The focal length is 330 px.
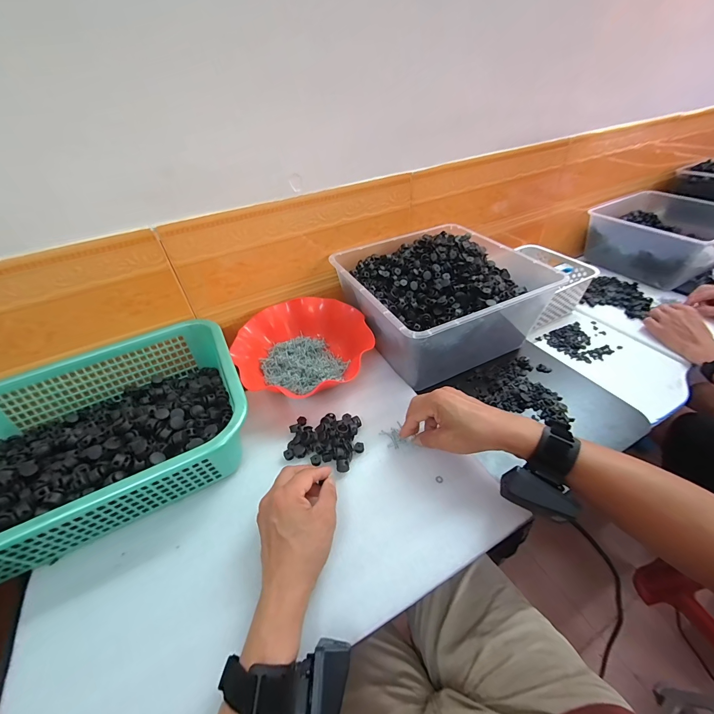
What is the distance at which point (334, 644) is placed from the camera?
28.7cm

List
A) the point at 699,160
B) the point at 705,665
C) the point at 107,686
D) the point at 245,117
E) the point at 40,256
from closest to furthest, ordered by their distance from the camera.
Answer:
the point at 107,686, the point at 40,256, the point at 245,117, the point at 705,665, the point at 699,160

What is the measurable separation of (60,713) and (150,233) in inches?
20.89

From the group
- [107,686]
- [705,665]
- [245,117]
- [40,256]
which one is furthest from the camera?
[705,665]

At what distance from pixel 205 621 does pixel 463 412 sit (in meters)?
0.348

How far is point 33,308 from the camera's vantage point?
46.7cm

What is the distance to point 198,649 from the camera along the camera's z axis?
1.061 feet

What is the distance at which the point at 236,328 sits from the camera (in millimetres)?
632

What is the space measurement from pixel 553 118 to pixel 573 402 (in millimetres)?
1148

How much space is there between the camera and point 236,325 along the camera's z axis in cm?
63.1

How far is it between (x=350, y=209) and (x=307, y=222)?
0.088 metres

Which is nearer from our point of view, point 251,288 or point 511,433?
point 511,433

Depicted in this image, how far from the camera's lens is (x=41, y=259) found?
0.433 m

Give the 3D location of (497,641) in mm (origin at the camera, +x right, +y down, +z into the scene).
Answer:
(176, 356, 412)

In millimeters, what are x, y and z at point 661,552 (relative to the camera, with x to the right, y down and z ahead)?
(284, 182, 306)

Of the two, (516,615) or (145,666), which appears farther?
(516,615)

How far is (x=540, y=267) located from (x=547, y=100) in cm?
94.4

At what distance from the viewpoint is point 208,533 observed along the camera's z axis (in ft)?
1.269

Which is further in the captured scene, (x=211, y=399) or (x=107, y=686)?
(x=211, y=399)

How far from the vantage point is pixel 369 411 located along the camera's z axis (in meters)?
0.507

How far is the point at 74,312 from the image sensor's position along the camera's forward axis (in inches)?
19.53

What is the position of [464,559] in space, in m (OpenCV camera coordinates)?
(0.112, 0.213, 0.346)

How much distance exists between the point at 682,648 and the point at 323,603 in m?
1.104
